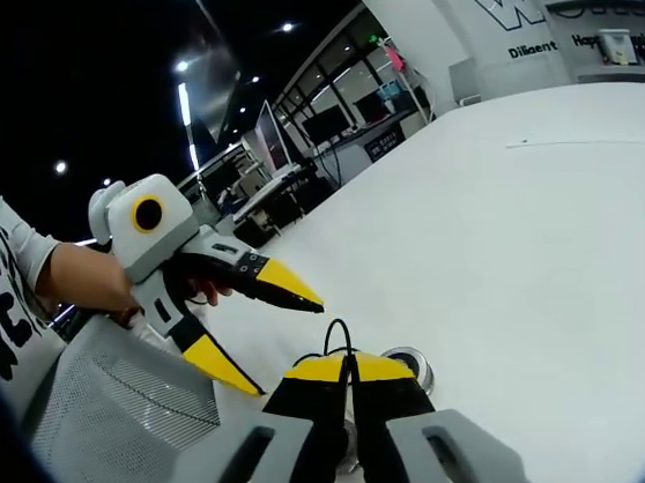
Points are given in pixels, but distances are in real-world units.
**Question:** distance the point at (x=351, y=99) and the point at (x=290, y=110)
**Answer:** 153 cm

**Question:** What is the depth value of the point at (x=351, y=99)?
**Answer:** 351 cm

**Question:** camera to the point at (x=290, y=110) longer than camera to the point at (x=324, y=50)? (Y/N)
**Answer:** Y

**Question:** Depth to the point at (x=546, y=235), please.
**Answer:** 15 cm

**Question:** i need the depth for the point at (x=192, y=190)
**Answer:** 459 cm

